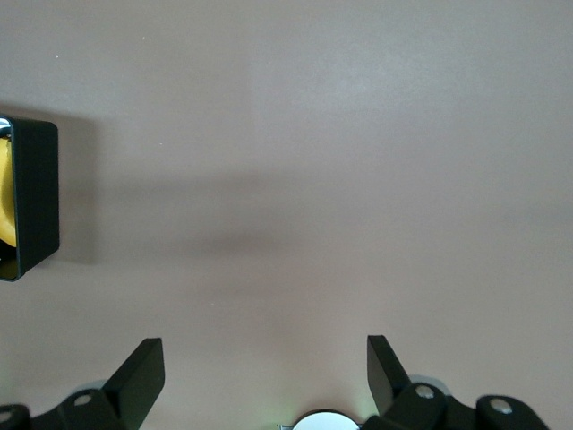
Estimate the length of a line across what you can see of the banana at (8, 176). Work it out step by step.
Real span: about 17.0 cm
Opposite edges: (8, 138), (8, 243)
Span in the image = 243 - 138 = 105 px
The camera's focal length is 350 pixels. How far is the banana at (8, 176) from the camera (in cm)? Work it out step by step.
Distance from the camera = focal length * real span / span in the image = 350 * 17.0 / 105 = 56.7 cm
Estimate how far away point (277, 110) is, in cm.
53.2
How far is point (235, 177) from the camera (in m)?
0.561
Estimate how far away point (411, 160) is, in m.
0.542
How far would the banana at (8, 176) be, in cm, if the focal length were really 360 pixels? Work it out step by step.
Distance from the camera = focal length * real span / span in the image = 360 * 17.0 / 105 = 58.3 cm
